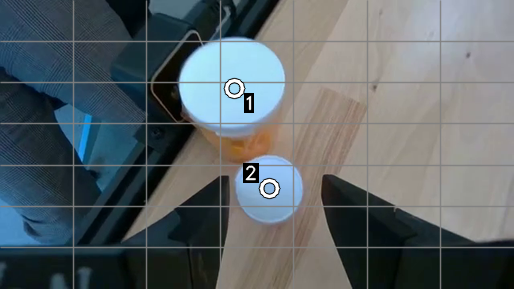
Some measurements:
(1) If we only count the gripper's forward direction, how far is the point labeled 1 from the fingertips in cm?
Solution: about 1.5 cm
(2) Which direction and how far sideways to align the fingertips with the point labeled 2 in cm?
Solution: left by 0.6 cm
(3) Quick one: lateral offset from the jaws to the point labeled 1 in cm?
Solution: left by 2.0 cm
